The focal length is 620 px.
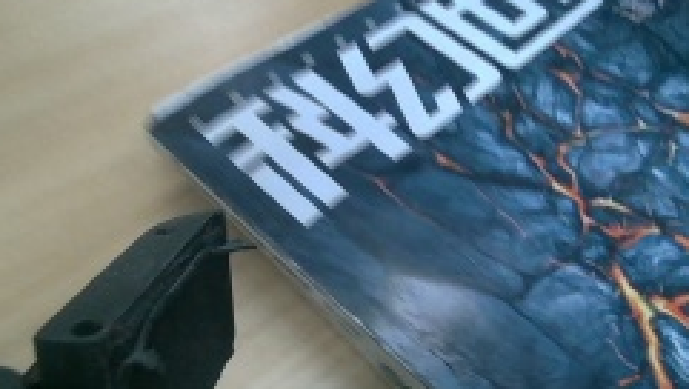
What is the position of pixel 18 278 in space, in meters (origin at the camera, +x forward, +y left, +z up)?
(0.165, 0.083, -0.022)

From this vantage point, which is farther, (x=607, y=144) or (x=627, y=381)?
(x=607, y=144)

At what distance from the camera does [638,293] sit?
137 mm

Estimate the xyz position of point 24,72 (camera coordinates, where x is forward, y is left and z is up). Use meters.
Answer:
(0.211, 0.103, 0.039)

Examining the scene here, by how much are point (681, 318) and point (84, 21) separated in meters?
0.212

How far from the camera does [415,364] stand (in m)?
0.125

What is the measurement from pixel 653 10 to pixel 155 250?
0.646ft

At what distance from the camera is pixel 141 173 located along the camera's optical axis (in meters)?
0.187

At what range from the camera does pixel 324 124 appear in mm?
167

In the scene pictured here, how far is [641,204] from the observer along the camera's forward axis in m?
0.155

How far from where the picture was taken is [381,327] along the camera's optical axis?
13.0cm

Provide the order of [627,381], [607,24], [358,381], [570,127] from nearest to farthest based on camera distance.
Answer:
[627,381] < [358,381] < [570,127] < [607,24]

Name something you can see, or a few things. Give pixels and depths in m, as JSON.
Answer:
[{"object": "magazine", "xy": [536, 184], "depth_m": 0.158}]

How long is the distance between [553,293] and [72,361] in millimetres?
104

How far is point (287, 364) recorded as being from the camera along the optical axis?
15.2cm

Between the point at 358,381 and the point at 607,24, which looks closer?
the point at 358,381

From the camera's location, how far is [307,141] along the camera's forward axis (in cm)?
16.3
